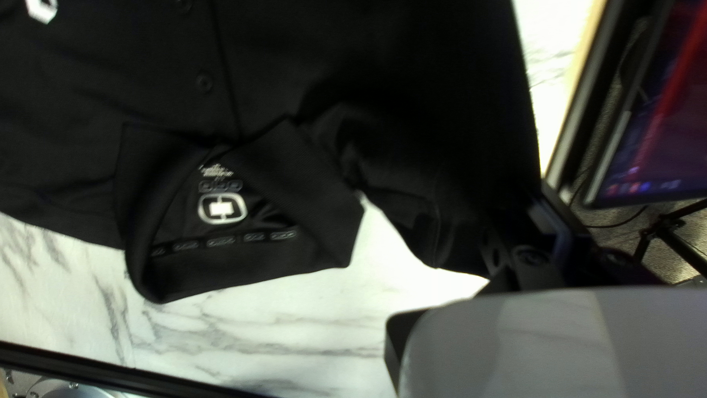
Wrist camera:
Operator: The surface at x=620, y=32 — depth?
(1) 1857 millimetres
(2) 234 millimetres
(3) 467 millimetres
(4) 931 millimetres
Robot: (2) 234 millimetres
Operator: The surface at x=209, y=66 and the surface at x=646, y=184: distance?
(1) 304 millimetres
(2) 627 millimetres
Robot: (1) 304 millimetres
Operator: distance from camera to the surface at x=253, y=341?
(1) 616 millimetres
(2) 368 millimetres
Robot: (2) 368 millimetres
Operator: the depth at the surface at x=675, y=341?
(1) 113 millimetres
(2) 67 millimetres
(3) 190 millimetres
(4) 321 millimetres
Robot: (2) 67 millimetres
